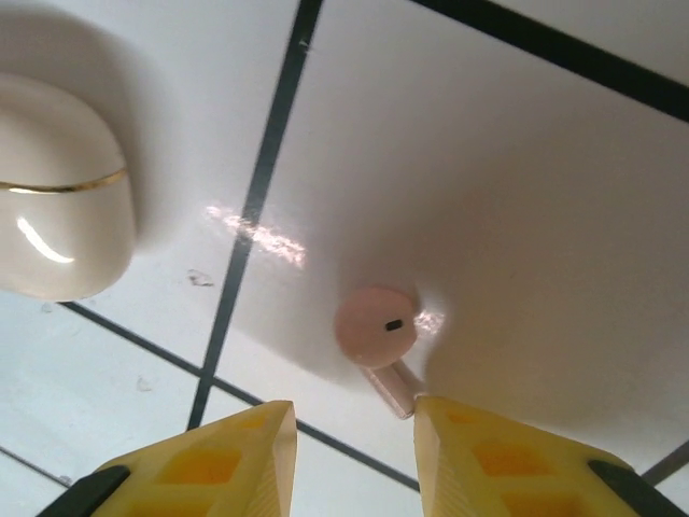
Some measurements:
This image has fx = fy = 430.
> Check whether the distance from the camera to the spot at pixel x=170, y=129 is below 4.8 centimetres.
nope
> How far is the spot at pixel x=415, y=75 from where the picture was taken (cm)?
6.7 centimetres or so.
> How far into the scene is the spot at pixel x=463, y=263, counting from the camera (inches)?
I'd estimate 3.1 inches.
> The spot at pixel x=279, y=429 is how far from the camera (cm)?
Looks like 7.6 centimetres.
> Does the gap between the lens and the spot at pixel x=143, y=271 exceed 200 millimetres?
nope
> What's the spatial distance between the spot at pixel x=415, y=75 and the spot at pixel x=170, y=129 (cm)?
It's about 4.9 centimetres.
